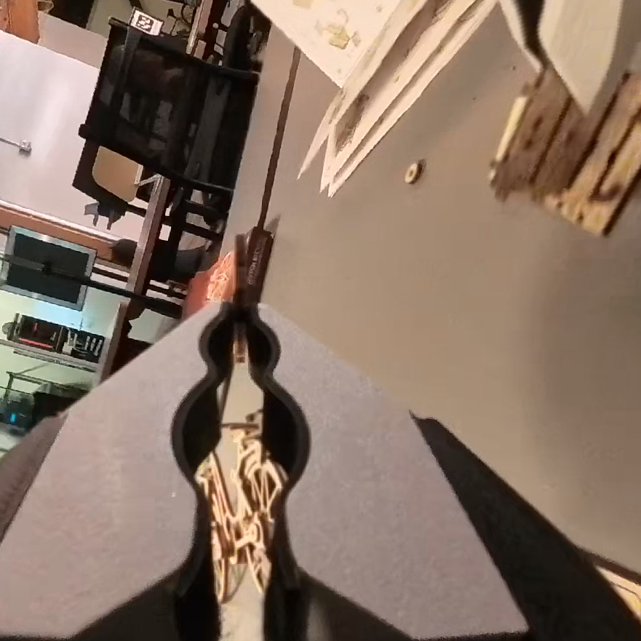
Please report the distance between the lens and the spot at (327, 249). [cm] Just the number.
36.5
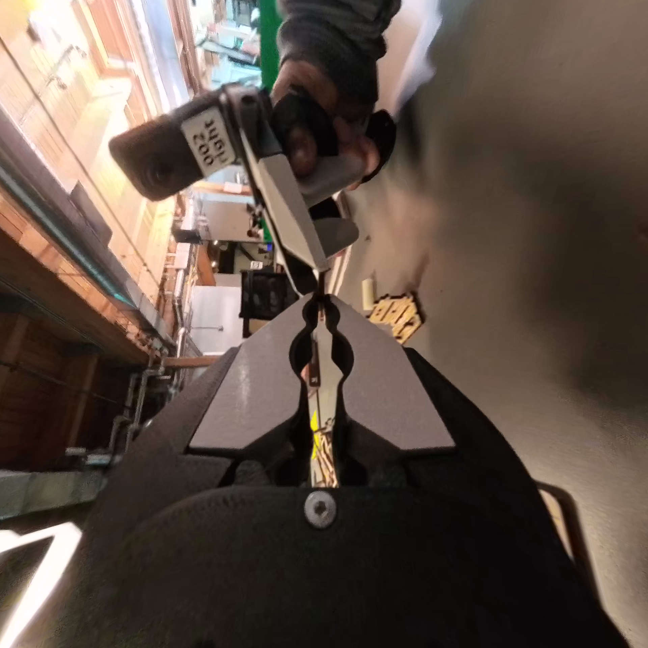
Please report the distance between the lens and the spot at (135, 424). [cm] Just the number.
420.7
